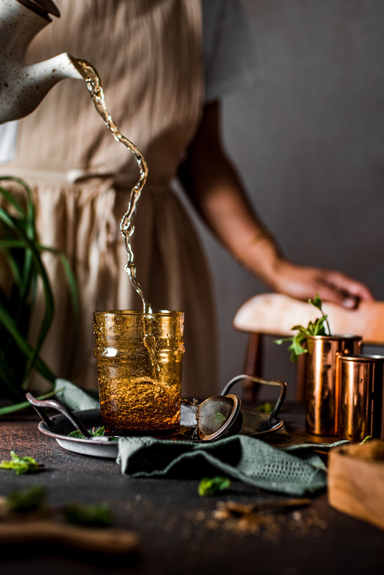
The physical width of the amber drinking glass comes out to 7.1 centimeters.
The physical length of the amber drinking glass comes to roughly 10.6 centimeters.
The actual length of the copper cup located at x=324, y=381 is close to 9.5 centimeters.
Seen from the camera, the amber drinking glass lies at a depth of 71.2 centimeters.
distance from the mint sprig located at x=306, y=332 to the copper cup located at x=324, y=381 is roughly 5.9 centimeters
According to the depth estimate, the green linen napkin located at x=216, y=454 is 65.6 centimeters from the camera.
